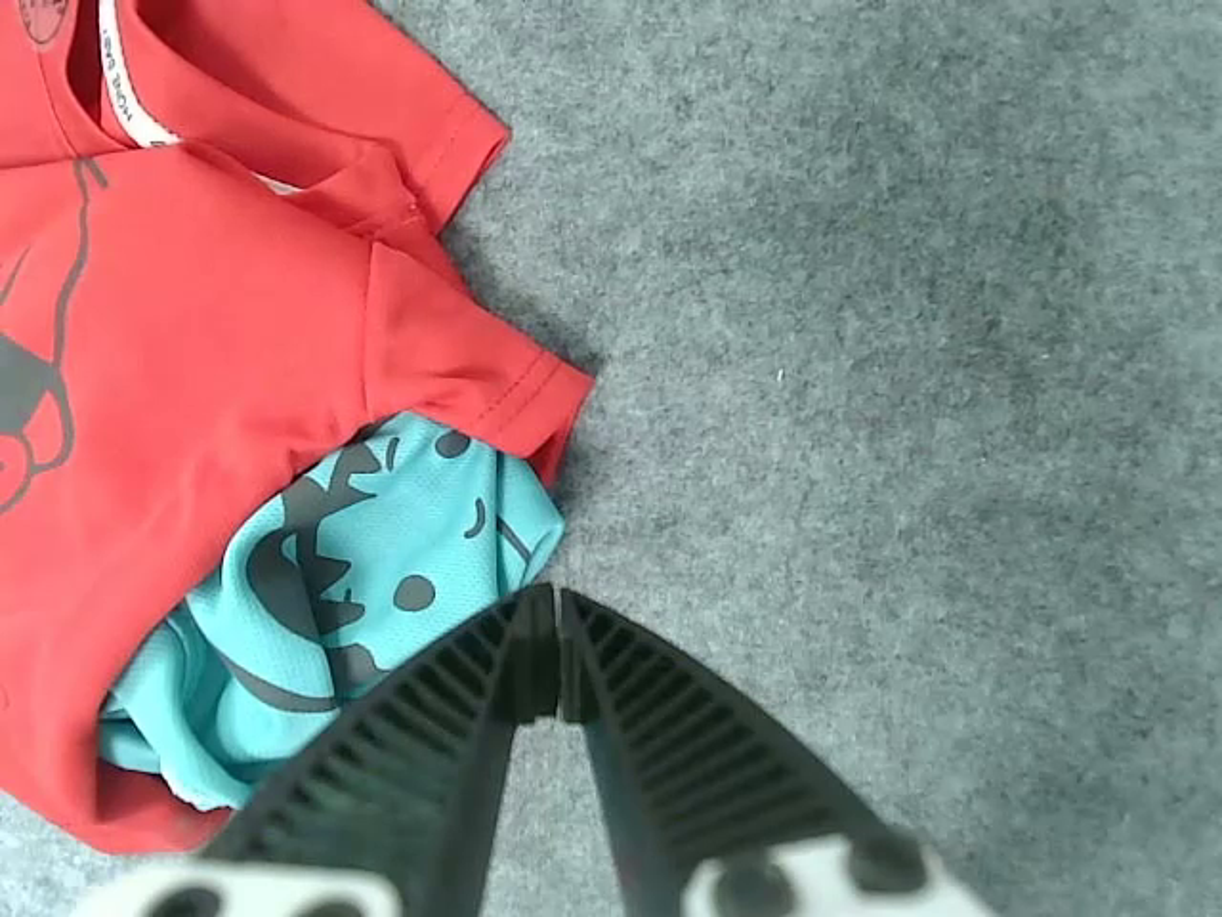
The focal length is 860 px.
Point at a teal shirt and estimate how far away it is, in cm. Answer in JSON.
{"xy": [363, 593], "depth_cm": 22.0}
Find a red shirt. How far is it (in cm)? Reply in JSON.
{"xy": [189, 383], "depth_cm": 21.2}
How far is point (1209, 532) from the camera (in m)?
0.243
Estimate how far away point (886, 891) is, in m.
0.073
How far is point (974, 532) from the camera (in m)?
0.248
